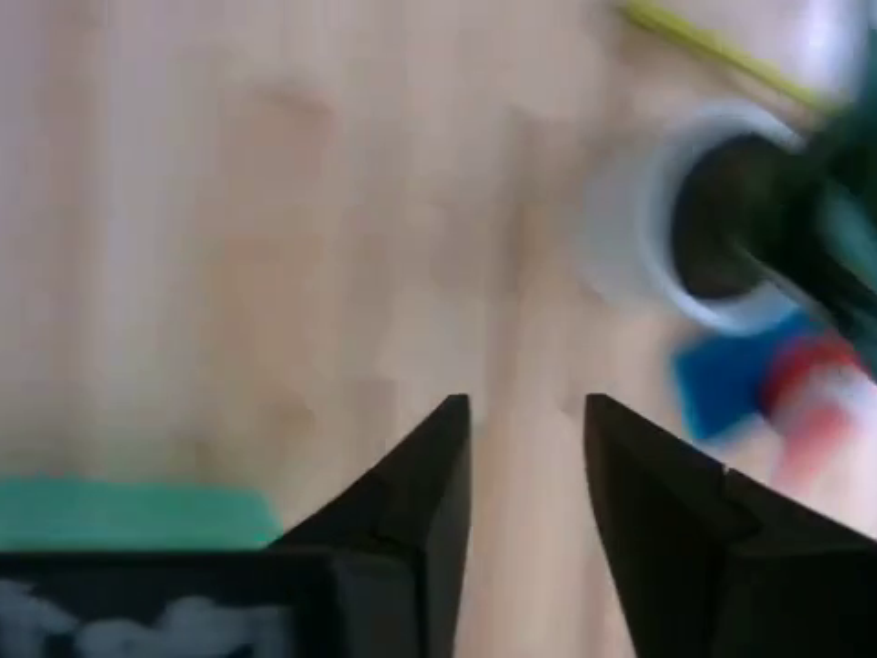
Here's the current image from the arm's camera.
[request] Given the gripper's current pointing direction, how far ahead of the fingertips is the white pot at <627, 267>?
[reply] Roughly 17.5 centimeters.
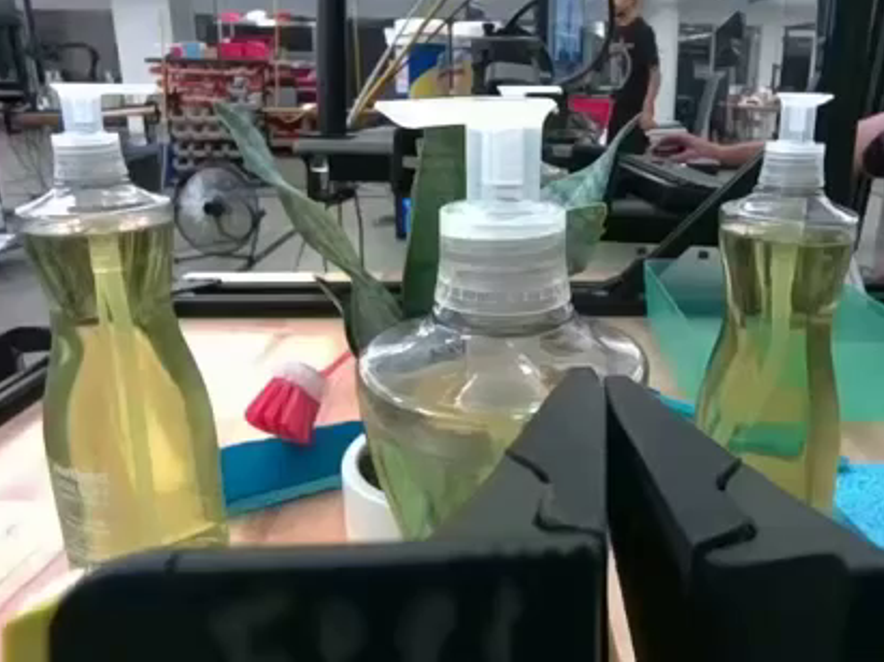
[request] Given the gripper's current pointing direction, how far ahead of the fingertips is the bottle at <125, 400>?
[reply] Roughly 18.2 centimeters.
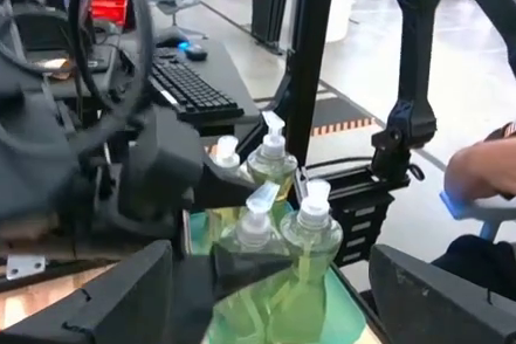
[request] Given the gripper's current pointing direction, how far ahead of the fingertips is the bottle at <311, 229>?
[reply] Roughly 22.7 centimeters.
